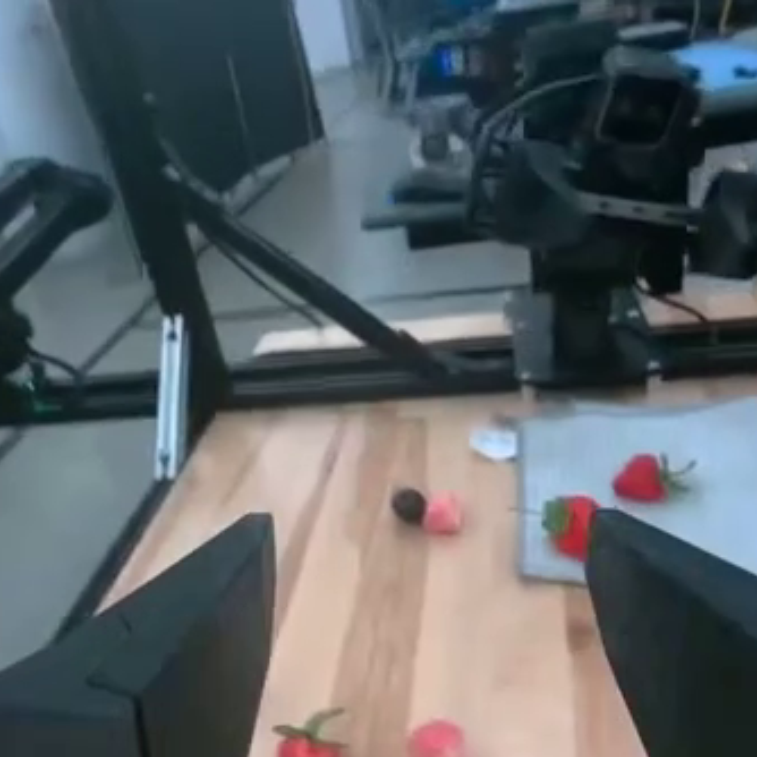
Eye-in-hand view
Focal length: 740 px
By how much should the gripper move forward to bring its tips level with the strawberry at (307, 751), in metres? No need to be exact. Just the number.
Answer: 0.18
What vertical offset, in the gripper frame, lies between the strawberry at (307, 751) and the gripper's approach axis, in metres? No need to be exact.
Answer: 0.23 down
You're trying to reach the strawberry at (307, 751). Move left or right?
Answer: left
